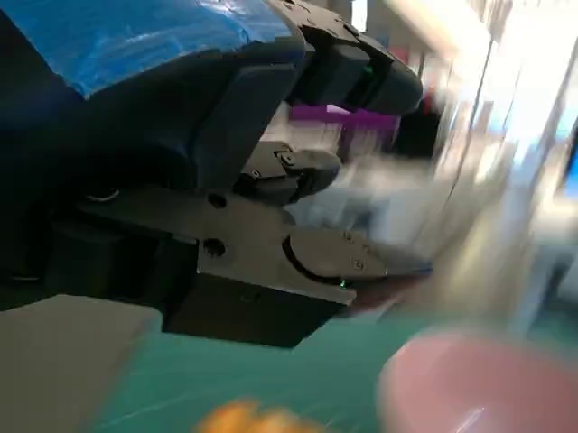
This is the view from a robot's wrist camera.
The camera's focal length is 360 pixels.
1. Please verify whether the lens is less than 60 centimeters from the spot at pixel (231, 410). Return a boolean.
True
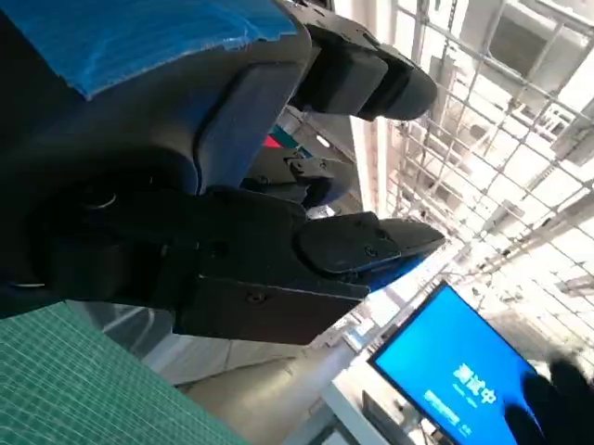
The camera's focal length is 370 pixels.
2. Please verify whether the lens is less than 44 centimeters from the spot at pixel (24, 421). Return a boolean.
True
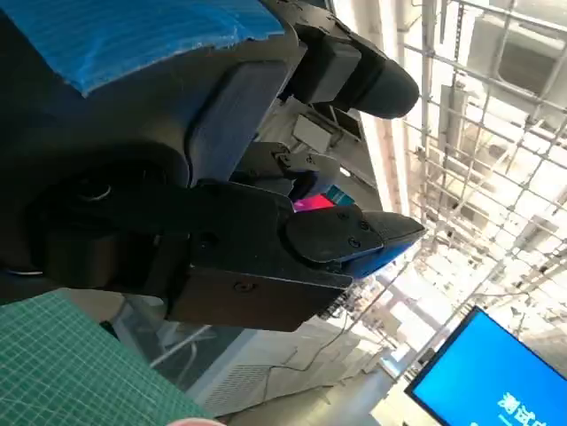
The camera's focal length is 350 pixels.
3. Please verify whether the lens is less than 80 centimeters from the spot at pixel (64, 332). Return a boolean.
True
